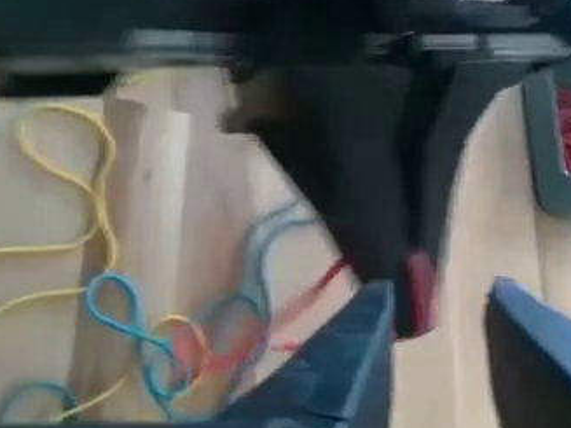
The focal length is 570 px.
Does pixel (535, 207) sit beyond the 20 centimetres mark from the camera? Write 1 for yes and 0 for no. 1
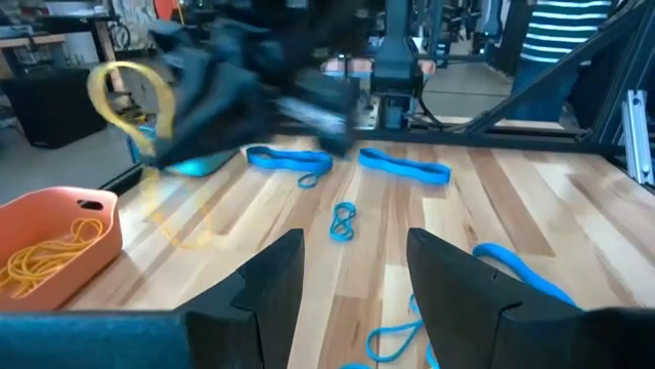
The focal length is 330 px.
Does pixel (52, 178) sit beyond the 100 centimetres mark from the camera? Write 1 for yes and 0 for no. 1
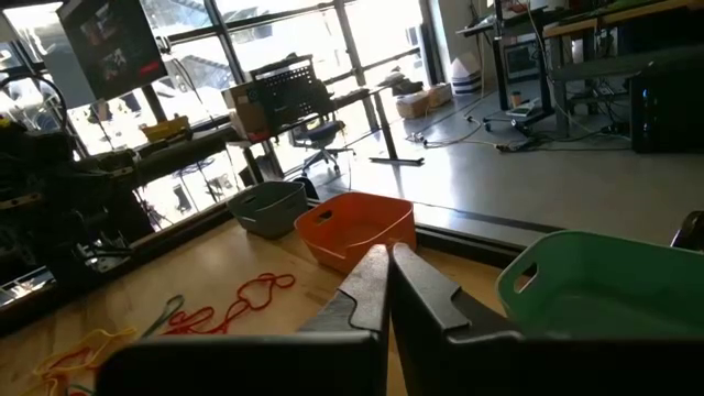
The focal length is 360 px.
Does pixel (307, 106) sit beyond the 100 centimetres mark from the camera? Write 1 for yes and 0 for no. 1
